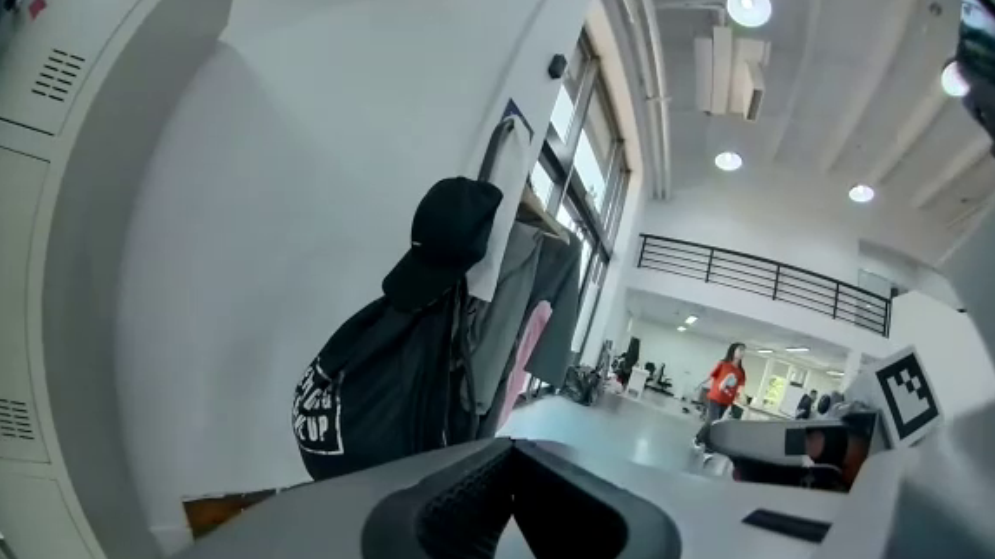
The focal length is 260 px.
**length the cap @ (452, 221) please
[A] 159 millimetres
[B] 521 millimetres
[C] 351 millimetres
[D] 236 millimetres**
D

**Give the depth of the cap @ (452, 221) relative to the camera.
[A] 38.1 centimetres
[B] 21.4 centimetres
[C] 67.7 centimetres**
A

